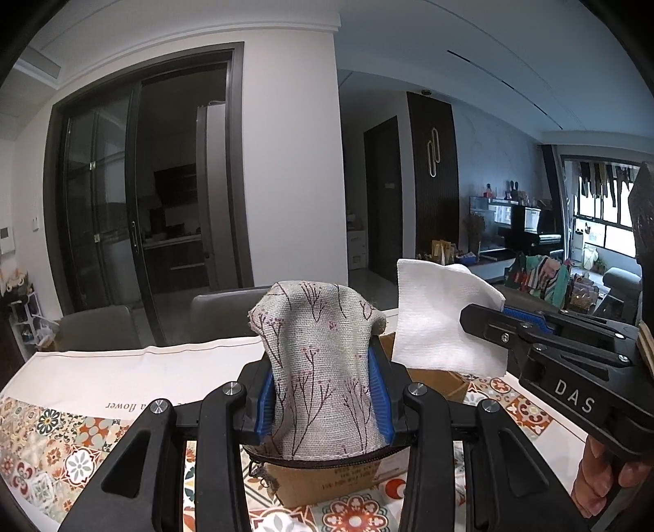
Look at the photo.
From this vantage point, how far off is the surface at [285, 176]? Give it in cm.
133 centimeters

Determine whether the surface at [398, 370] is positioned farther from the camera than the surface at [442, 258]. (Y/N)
N

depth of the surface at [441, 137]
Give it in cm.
229 centimeters

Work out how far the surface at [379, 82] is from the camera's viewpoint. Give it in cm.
191 centimeters

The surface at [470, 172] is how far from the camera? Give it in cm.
254 centimeters

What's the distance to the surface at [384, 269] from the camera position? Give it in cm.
341 centimeters

